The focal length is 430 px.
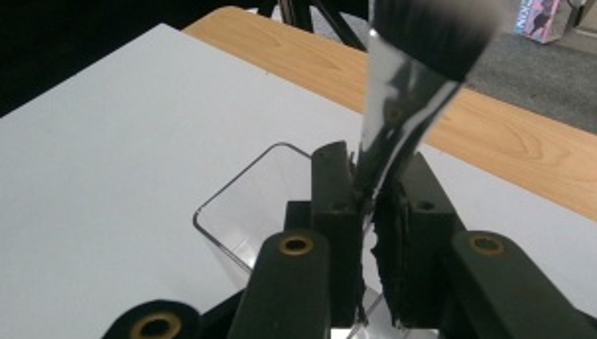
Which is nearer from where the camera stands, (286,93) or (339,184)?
(339,184)

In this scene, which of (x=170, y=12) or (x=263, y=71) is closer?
(x=263, y=71)

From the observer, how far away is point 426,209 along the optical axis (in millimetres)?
80

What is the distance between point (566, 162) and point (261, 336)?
345 millimetres

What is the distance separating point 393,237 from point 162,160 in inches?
12.73

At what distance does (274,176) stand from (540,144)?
0.243m

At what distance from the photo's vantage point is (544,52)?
4.681ft

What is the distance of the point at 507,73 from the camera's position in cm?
139.2

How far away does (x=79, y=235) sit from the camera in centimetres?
33.9

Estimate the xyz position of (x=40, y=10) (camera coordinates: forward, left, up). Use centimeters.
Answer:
(109.5, 64.6, 39.9)

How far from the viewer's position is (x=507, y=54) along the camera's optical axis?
1455 mm

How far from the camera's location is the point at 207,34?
1.826 ft

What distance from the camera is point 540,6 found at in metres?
1.387

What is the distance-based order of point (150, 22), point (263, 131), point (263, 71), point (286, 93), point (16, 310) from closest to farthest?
1. point (16, 310)
2. point (263, 131)
3. point (286, 93)
4. point (263, 71)
5. point (150, 22)

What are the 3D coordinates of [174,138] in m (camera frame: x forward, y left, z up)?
(0.394, 0.112, 0.028)

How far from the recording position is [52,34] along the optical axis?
1.138m

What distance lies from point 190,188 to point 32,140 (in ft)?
0.639

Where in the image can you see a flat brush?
(418,50)
